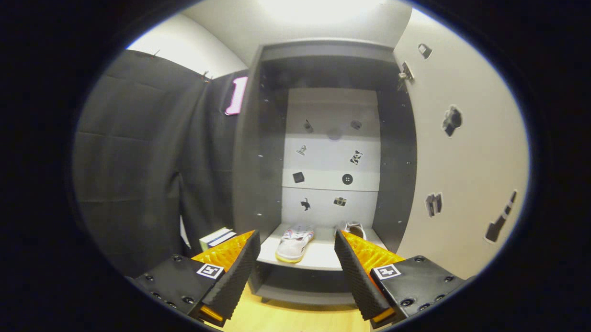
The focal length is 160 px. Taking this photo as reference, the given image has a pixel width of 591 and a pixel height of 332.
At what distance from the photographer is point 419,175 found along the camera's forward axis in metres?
0.225

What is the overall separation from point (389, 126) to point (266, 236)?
1.669 feet

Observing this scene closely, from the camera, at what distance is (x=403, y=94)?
0.263 meters

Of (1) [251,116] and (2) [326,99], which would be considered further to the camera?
(2) [326,99]

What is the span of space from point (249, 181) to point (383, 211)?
1.280ft

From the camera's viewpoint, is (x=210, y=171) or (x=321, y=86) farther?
(x=210, y=171)

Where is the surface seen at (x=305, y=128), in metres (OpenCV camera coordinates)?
(0.035, -0.157, 0.562)

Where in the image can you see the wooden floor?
[289, 321]

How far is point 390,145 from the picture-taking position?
0.393 metres

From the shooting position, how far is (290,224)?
1.749 ft

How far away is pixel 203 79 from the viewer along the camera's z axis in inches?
29.55

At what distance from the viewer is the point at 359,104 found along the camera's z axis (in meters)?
0.511

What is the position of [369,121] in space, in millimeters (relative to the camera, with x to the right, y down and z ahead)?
(265, -187, 504)

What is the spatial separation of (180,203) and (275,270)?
0.688 meters

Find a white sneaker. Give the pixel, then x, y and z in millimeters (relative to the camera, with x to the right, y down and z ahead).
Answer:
(294, 243), at (-4, 180, 284)

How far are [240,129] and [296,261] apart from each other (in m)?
0.325

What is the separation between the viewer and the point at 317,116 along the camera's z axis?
55.3 centimetres

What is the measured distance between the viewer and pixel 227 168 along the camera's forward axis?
689 millimetres

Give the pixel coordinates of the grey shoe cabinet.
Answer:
(250, 150)

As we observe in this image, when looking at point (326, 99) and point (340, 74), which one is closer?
point (340, 74)
